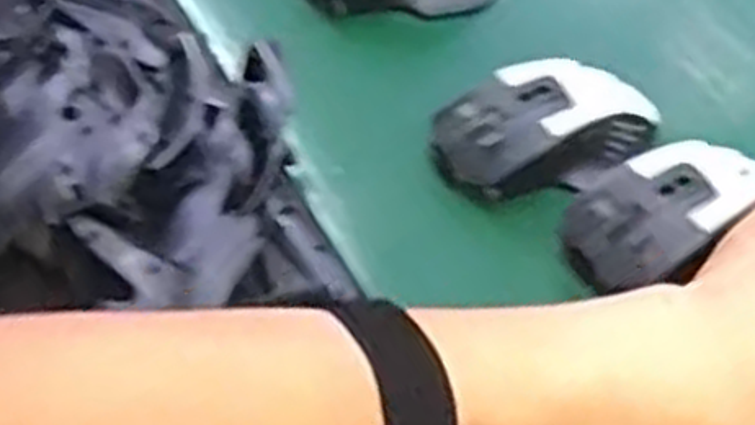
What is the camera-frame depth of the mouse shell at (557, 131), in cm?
57.3
